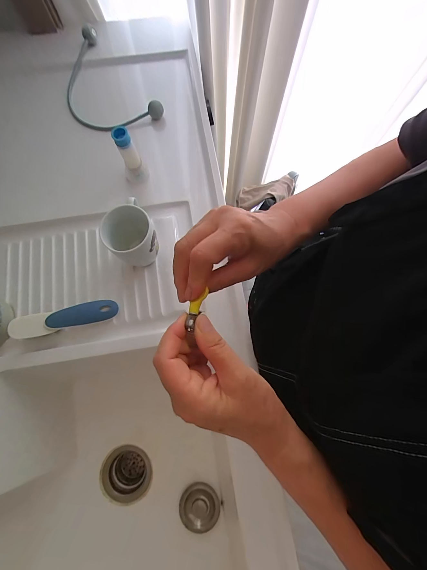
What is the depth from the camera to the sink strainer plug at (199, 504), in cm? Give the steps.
Edge pixels: (199, 481), (199, 533)
Physical size across the line of sight: about 10.8 cm
Apparent size = 533 - 481 = 52 px
Focal length: about 250 px
Distance from the camera = focal length * physical size / apparent size = 250 * 10.8 / 52 = 51.9 cm
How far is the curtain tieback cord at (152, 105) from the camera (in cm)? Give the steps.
Edge pixels: (81, 28), (161, 118)
Physical size across the line of sight: about 26.7 cm
Apparent size = sqrt((161 - 81)^2 + (118 - 28)^2) = 120 px
Distance from the camera = focal length * physical size / apparent size = 250 * 26.7 / 120 = 55.6 cm
